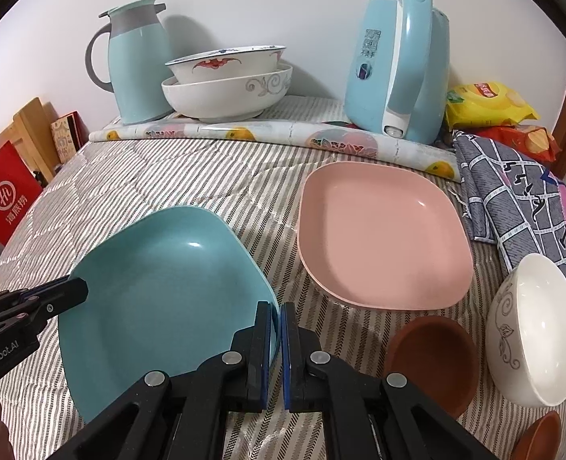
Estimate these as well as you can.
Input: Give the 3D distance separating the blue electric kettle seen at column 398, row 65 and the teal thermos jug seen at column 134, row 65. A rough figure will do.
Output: 388 millimetres
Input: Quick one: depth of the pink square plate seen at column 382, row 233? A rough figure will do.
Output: 206 millimetres
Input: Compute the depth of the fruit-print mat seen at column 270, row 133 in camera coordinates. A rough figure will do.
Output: 278 millimetres
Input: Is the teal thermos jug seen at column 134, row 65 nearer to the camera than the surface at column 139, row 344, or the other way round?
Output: The surface at column 139, row 344
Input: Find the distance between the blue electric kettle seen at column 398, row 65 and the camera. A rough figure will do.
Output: 176 millimetres
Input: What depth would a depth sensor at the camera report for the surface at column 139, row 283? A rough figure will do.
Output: 152 millimetres
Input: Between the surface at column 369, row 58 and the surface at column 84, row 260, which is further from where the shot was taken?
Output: The surface at column 369, row 58
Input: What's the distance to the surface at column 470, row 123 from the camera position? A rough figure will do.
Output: 263 millimetres
